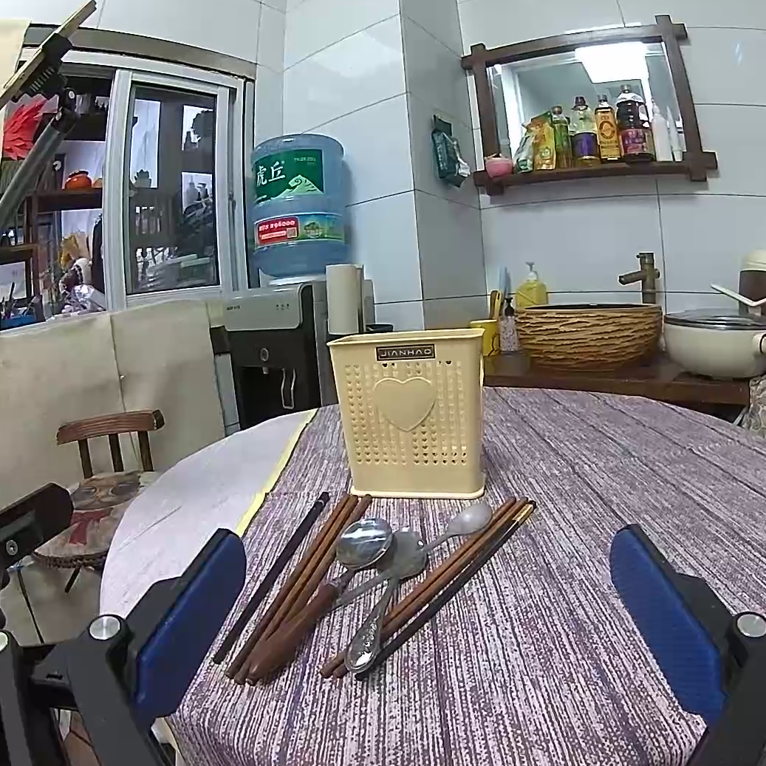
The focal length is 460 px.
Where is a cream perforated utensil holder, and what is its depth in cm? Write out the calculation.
Location: (410, 391)
Opposite edges: (405, 332), (407, 496)
Apparent size = √((407 − 405)² + (496 − 332)²) = 164 px
Real size ≈ 15.9 cm
Depth = focal length × real size ÷ apparent size = 460 × 15.9 ÷ 164 = 44.6 cm
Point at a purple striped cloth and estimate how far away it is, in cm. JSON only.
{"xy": [517, 741], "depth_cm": 16.1}
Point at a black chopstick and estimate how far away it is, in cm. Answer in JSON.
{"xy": [500, 538], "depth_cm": 34.6}
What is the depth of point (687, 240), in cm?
111.5
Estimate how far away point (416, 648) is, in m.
0.233
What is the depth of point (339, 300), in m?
1.033
